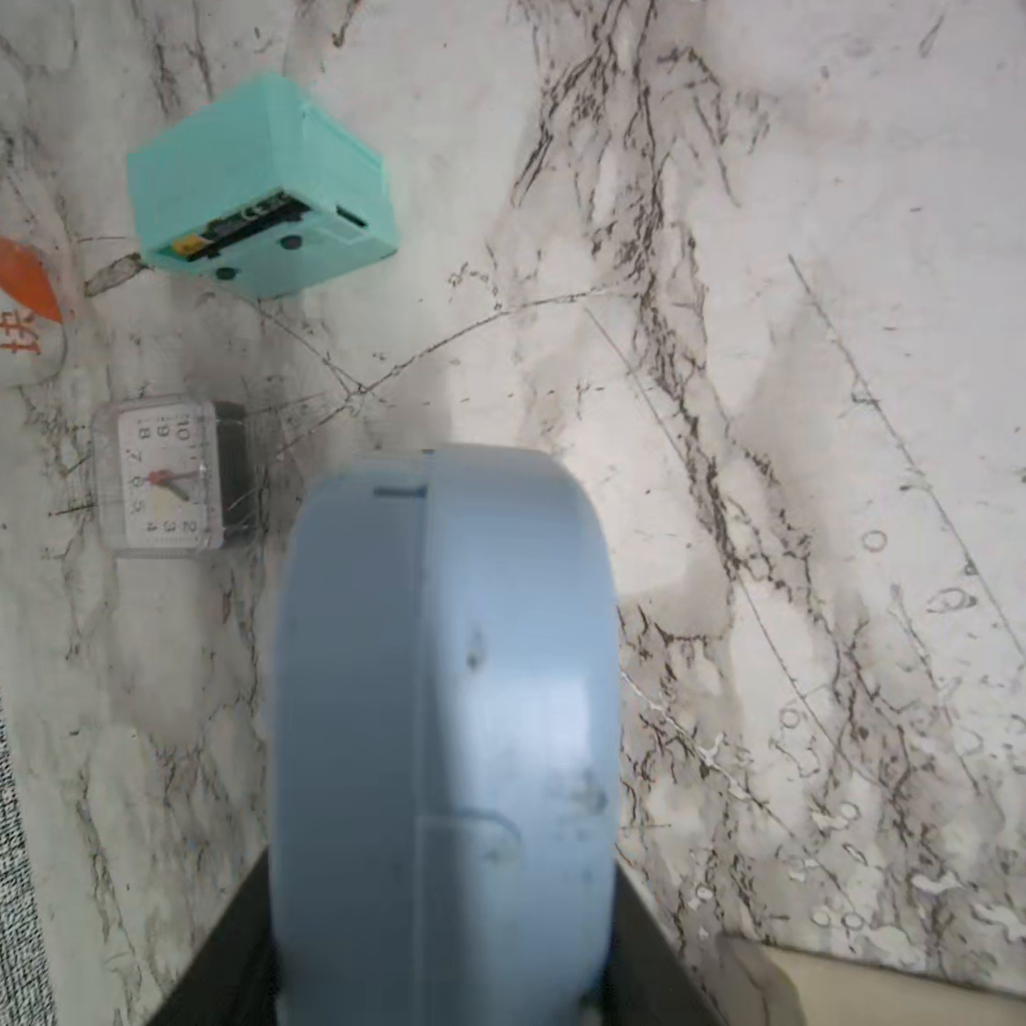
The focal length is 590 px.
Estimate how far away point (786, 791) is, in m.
0.17
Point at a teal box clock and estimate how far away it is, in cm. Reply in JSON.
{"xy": [259, 187], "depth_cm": 14.8}
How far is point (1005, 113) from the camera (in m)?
0.13
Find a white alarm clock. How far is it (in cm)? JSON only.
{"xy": [171, 478], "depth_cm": 22.8}
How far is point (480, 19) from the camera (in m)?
0.17
